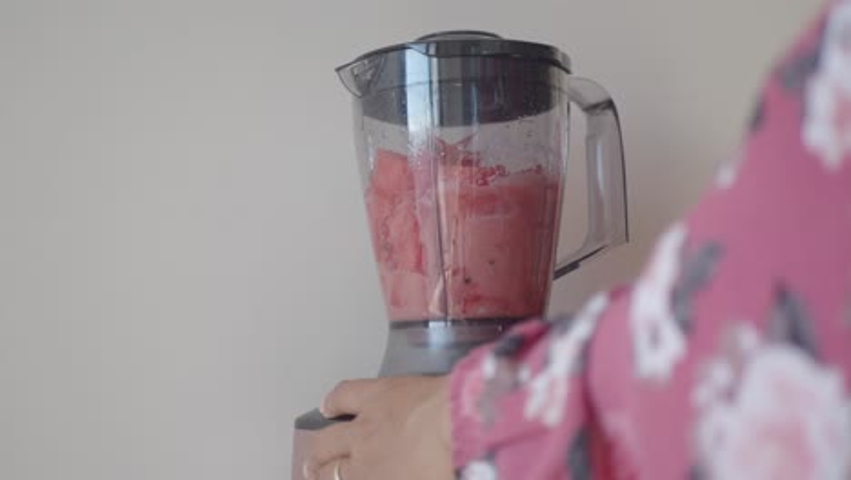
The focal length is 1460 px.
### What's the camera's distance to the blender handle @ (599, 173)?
Depth: 114 cm.

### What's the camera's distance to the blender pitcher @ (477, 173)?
Depth: 105 cm.

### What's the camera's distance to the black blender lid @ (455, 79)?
Depth: 104 cm.

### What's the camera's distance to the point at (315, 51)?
Depth: 122 cm.

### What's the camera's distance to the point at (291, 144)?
Depth: 121 cm.

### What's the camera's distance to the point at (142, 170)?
Depth: 117 cm.

